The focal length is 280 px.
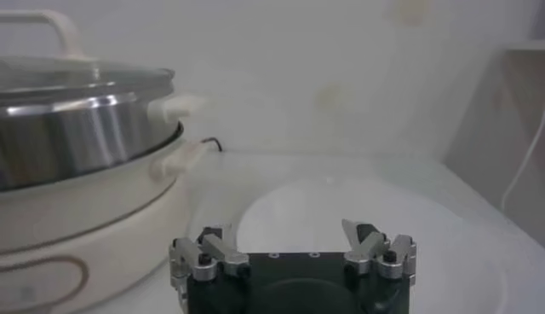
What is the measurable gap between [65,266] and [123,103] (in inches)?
6.01

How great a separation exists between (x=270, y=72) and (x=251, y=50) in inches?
2.46

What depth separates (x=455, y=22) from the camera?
0.575 metres

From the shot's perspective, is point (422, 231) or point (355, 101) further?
point (355, 101)

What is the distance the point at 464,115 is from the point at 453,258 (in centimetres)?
43.1

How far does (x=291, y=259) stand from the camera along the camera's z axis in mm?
161

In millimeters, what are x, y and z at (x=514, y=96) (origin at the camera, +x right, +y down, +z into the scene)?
(535, -145, 618)

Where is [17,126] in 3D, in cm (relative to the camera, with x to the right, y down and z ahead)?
(-21.3, -2.9, 23.0)

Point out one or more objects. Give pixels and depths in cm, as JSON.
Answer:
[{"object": "steamer", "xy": [77, 136], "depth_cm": 24.6}]

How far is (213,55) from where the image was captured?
2.072 feet

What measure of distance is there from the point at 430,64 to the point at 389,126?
6.13 inches

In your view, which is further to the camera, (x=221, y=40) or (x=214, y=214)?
(x=221, y=40)

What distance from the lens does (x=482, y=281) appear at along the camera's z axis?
1.014 feet

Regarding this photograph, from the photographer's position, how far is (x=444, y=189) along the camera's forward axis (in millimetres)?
535

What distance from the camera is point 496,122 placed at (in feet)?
2.102

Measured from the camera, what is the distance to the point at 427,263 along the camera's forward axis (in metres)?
0.344

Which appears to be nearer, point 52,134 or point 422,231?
point 52,134

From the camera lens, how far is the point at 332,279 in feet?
0.470
